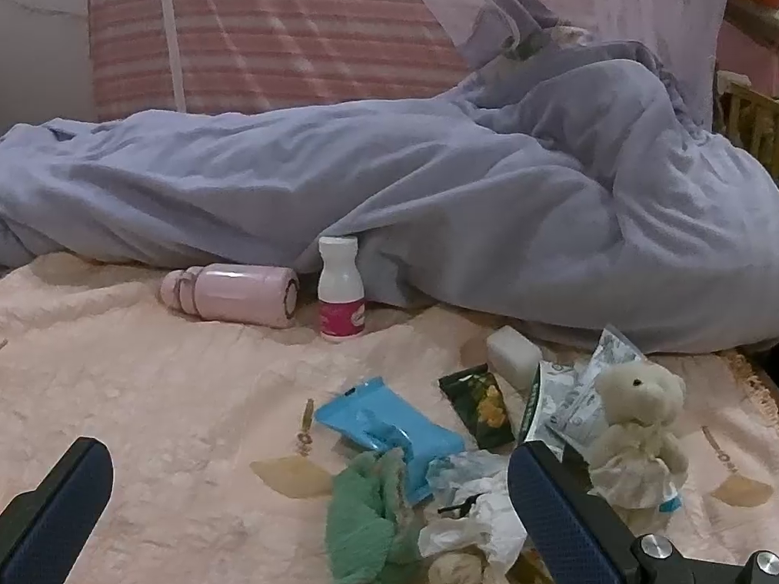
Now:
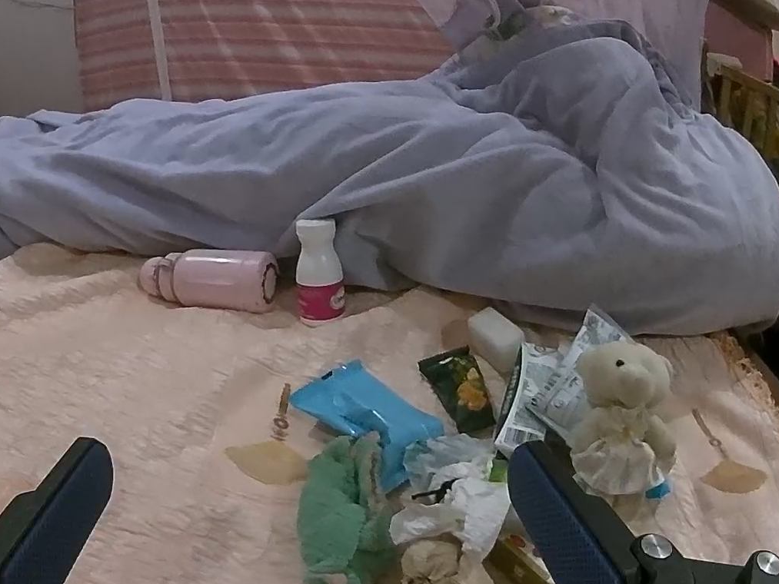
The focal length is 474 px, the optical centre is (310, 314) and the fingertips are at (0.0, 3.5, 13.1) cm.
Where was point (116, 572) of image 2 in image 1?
out of view
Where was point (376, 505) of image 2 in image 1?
[404, 519]
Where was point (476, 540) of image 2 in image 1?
[501, 552]
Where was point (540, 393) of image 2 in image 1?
[559, 411]
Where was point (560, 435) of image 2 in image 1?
[578, 451]
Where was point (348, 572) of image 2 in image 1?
out of view
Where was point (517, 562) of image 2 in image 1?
[538, 573]
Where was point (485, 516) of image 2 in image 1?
[509, 530]
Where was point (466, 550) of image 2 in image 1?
[491, 562]
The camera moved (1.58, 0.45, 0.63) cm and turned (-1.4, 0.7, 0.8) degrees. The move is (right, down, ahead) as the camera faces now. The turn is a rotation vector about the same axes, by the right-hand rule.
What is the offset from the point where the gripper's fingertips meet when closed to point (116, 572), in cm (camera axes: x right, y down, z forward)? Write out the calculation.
Match in image 1: out of view, so can't triangulate
Depth by eye ≈ 25.3 cm
Right of the camera ≈ -12.5 cm
Down from the camera ≈ 16.6 cm
Offset = (right, down, depth) − fingertips = (-12.5, 16.6, 25.3) − (0.0, 3.5, 13.1) = (-12.5, 13.1, 12.2) cm
Between the fingers? no
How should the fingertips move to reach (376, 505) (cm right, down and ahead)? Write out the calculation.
Match in image 1: (404, 519)
Lens distortion: too large to triangulate
Depth by eye ≈ 25.8 cm
Right of the camera ≈ 3.8 cm
Down from the camera ≈ 11.1 cm
Offset = (right, down, depth) − fingertips = (3.8, 11.1, 25.8) − (0.0, 3.5, 13.1) = (3.8, 7.6, 12.7) cm
Between the fingers? no
